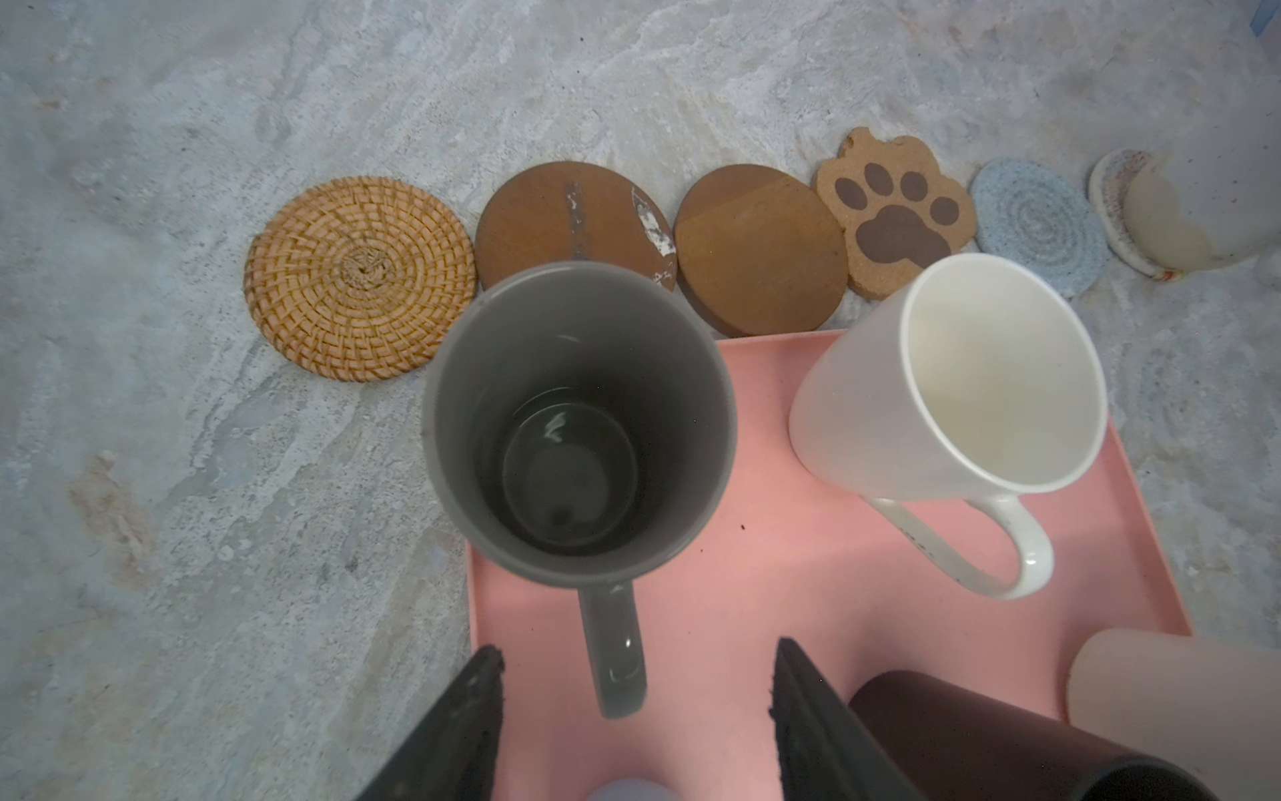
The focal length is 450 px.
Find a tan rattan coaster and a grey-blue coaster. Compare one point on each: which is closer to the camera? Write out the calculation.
Tan rattan coaster: pixel (362, 262), depth ~ 22.9 cm
Grey-blue coaster: pixel (1038, 221), depth ~ 31.9 cm
Depths: 22.9 < 31.9
Answer: tan rattan coaster
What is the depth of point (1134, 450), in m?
0.292
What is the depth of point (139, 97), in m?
0.237
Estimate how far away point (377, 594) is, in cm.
20.0
